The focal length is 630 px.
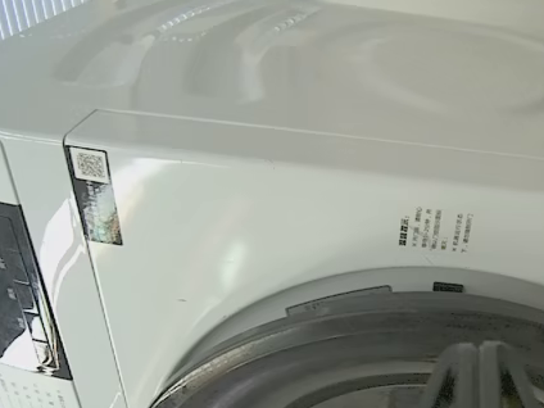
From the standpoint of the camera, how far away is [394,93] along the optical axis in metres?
0.550

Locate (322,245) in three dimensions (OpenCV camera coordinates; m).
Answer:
(0.032, 0.028, 0.435)

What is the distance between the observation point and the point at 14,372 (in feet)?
1.932

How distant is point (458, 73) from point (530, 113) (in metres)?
0.106

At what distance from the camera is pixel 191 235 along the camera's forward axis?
0.465 meters

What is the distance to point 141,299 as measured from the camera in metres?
0.504

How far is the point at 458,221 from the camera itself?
15.89 inches

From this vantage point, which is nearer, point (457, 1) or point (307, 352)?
point (307, 352)

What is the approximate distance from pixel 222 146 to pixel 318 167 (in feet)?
0.219

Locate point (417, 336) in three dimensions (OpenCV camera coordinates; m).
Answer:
(0.089, 0.085, 0.397)

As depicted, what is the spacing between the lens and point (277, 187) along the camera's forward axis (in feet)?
1.407

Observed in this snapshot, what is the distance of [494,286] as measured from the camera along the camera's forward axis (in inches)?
16.24

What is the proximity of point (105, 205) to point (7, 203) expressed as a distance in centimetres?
7.5

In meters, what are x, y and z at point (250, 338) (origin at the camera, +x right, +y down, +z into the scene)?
(-0.016, 0.091, 0.439)

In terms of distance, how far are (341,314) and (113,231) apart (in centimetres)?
17.0

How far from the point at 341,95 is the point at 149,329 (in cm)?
23.7

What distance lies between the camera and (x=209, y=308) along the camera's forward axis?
19.09 inches

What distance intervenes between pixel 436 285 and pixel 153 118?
227mm

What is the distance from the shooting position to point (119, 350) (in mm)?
535
